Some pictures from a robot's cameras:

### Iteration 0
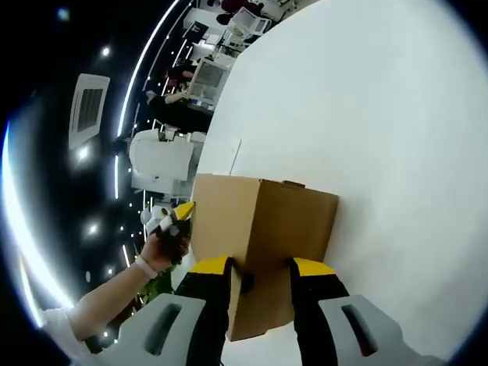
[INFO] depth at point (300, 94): 21.8 cm
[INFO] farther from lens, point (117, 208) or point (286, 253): Point (117, 208)
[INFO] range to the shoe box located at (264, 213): 9.9 cm

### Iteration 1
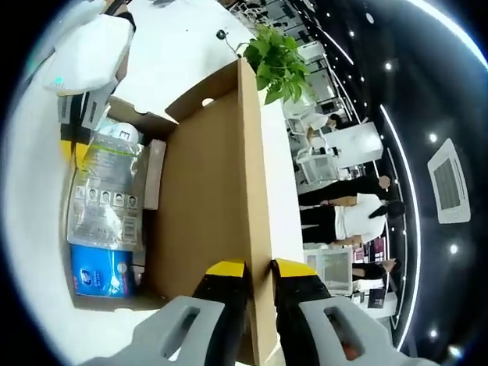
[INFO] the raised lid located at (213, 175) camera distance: 17.8 cm

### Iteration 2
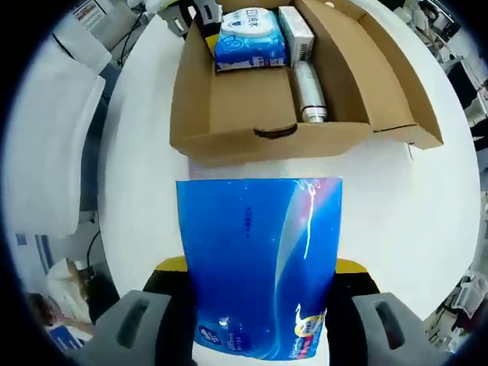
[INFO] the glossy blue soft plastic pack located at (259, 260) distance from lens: 6.9 cm
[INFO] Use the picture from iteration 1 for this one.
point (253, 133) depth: 13.7 cm
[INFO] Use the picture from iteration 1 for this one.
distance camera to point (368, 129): 381.2 cm
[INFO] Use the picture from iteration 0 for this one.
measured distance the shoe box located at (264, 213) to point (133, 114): 554.3 cm
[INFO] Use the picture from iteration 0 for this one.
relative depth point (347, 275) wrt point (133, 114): -379.9 cm
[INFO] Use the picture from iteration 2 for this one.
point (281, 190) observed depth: 7.0 cm
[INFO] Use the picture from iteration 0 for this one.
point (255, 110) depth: 36.4 cm
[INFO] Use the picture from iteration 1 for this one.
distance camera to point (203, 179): 18.5 cm
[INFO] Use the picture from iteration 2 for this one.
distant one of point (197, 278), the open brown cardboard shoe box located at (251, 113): The open brown cardboard shoe box located at (251, 113)
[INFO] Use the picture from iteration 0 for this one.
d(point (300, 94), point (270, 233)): 21.7 cm
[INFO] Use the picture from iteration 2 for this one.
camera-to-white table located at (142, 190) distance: 20.5 cm
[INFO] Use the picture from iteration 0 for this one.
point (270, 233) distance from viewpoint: 10.2 cm
